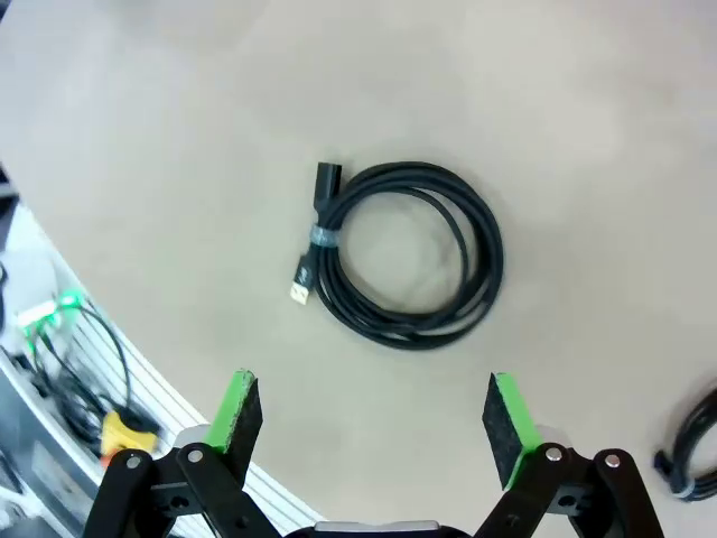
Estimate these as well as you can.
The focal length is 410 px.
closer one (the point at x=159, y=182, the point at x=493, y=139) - The point at x=493, y=139
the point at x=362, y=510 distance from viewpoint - 0.325 metres
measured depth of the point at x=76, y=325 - 0.550 metres
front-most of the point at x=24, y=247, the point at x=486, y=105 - The point at x=486, y=105
